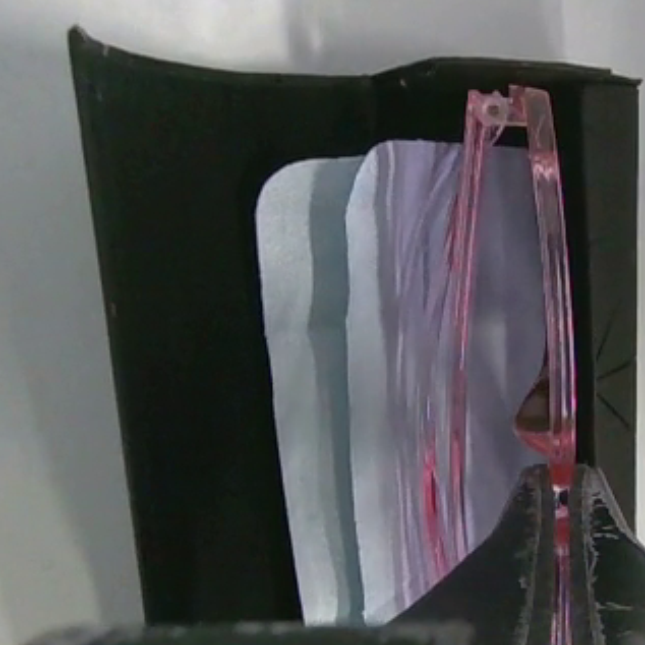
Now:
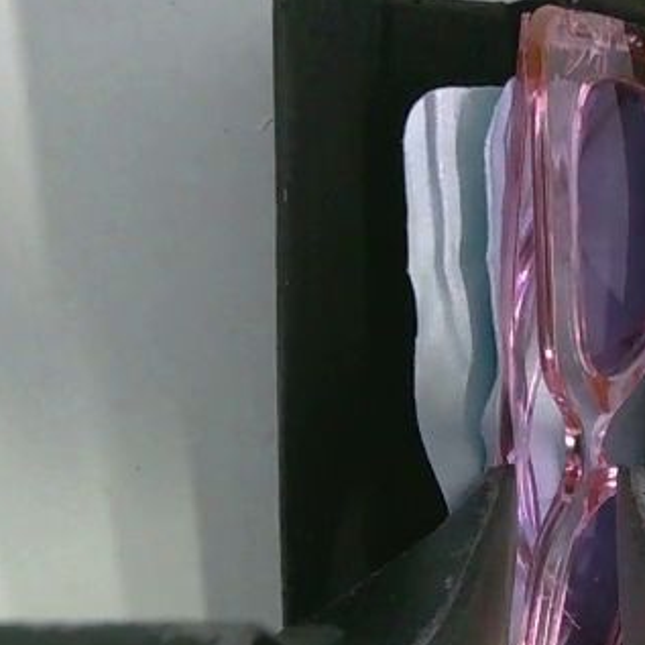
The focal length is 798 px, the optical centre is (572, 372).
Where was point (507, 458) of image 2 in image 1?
moved
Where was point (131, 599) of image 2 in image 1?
out of view
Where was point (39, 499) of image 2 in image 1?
out of view
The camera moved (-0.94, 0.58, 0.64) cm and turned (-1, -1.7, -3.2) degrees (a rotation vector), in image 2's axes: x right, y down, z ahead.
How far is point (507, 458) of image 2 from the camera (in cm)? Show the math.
Same point in image 1: it moved, so can't triangulate
Depth ~ 13.9 cm
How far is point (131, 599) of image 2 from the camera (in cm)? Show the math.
Same point in image 1: out of view, so can't triangulate
Depth ~ 12.7 cm
